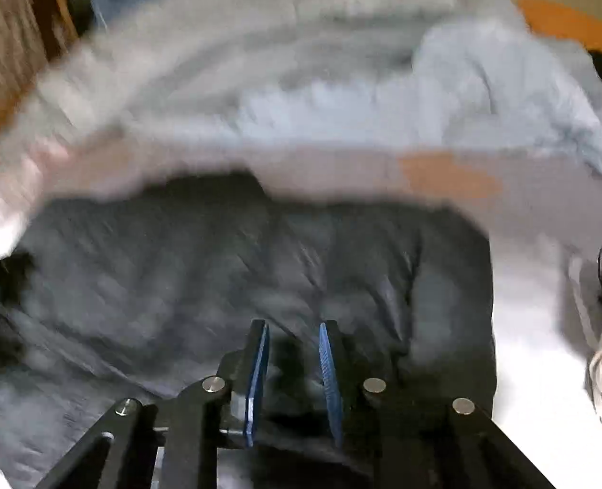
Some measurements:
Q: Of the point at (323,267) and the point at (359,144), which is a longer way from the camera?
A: The point at (359,144) is further away.
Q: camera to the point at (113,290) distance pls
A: 19.2 cm or so.
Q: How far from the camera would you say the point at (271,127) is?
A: The depth is 38.3 cm.
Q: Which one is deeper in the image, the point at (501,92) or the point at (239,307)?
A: The point at (501,92) is the farther one.
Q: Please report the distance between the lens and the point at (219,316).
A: 16.9 cm.
